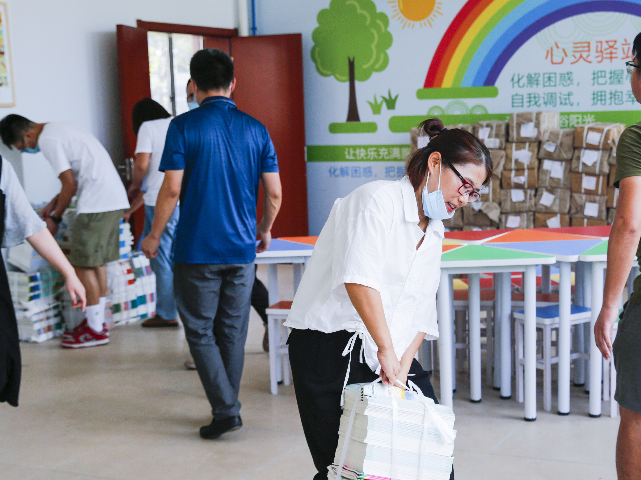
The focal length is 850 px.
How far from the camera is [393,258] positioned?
7.01ft

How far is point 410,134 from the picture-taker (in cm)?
841

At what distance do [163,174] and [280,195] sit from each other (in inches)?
48.4

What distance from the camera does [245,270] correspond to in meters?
3.83

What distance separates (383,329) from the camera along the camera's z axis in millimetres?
2072

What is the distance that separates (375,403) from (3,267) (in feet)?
5.74

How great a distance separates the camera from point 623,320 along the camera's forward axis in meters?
2.49

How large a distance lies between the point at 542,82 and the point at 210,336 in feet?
17.2

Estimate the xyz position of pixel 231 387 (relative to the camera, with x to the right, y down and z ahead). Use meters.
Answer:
(-0.41, 0.67, 3.89)

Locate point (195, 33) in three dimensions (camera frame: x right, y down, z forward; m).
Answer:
(-1.20, -1.99, 8.46)

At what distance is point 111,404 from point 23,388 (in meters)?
0.66

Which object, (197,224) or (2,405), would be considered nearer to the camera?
(197,224)

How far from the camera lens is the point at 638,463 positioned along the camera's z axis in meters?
2.49

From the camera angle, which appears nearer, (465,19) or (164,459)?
(164,459)

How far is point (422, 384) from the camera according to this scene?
7.63 feet

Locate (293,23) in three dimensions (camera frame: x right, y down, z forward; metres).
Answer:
(-0.28, -2.27, 9.10)

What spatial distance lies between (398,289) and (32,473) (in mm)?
2105

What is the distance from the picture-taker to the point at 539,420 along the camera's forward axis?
3.99 m

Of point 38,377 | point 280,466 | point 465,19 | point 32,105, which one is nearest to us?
point 280,466

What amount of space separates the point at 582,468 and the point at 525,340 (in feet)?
2.38

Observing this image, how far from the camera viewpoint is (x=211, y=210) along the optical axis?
3716 mm

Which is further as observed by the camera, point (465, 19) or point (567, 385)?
point (465, 19)

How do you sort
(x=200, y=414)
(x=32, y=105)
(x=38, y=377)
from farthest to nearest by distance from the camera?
(x=32, y=105) → (x=38, y=377) → (x=200, y=414)
